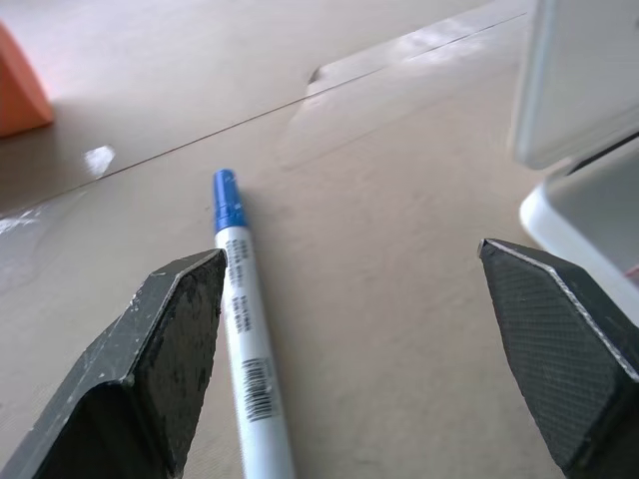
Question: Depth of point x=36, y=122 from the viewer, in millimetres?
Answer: Approx. 194 mm

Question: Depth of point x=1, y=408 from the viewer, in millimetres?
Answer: Approx. 116 mm

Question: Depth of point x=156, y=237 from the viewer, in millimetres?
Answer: Approx. 155 mm

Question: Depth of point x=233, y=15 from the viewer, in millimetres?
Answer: Approx. 250 mm

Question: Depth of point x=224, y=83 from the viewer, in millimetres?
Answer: Approx. 211 mm

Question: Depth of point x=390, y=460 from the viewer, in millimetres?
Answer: Approx. 113 mm

